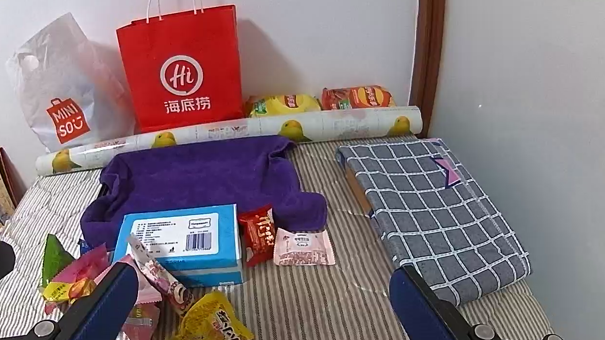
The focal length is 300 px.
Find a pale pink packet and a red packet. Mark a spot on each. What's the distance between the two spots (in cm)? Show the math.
Pale pink packet: at (302, 248), depth ≈ 37.2 cm
Red packet: at (258, 234), depth ≈ 36.9 cm
Offset across the image ≈ 6.0 cm
Depth offset = 37.2 − 36.9 = 0.3 cm
Straight-line distance = √(offset across the image² + depth offset²) = √(6.0² + 0.3²) = 6.0 cm
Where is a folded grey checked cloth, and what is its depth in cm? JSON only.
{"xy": [432, 209], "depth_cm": 39.8}
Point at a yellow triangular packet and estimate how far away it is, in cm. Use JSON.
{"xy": [212, 323], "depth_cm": 27.1}
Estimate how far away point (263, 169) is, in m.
0.52
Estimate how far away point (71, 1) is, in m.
0.50
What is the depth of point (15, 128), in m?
0.66
